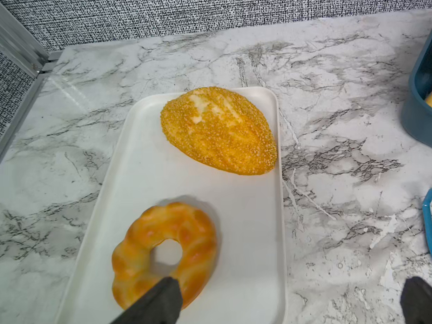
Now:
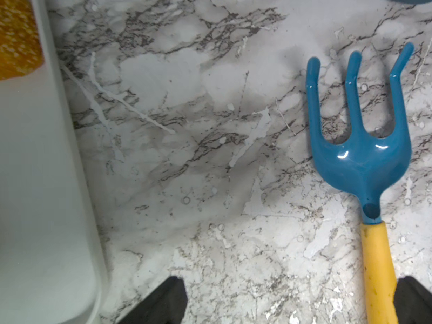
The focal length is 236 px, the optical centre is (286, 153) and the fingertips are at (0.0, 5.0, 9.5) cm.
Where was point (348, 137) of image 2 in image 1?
out of view
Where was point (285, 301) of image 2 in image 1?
out of view
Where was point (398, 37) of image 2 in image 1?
out of view
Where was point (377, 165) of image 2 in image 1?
out of view
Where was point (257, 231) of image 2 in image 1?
[390, 301]
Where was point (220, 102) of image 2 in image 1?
[364, 206]
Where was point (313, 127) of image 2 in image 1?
[429, 231]
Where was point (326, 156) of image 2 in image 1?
out of view
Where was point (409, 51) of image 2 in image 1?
out of view
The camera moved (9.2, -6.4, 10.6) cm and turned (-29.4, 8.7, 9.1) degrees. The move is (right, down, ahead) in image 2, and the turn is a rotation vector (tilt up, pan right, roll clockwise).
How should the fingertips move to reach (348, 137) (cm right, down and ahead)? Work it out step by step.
In image 1: out of view, so can't triangulate
Depth ≈ 17.2 cm
Right of the camera = (x - centre x) · depth / focal length = (348 - 286) · 17.2 / 236 = 4.5 cm
Down from the camera = (y - centre y) · depth / focal length = (137 - 153) · 17.2 / 236 = -1.2 cm
Offset = (right, down, depth) - fingertips = (4.5, -1.2, 17.2) - (0.0, 5.0, 9.5) = (4.5, -6.2, 7.7) cm
Between the fingers? no
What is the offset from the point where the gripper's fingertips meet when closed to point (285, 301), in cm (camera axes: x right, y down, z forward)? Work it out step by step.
In image 1: out of view, so can't triangulate
Depth ≈ 16.8 cm
Right of the camera ≈ -0.1 cm
Down from the camera ≈ 9.9 cm
Offset = (right, down, depth) - fingertips = (-0.1, 9.9, 16.8) - (0.0, 5.0, 9.5) = (-0.1, 4.9, 7.3) cm
Between the fingers? no
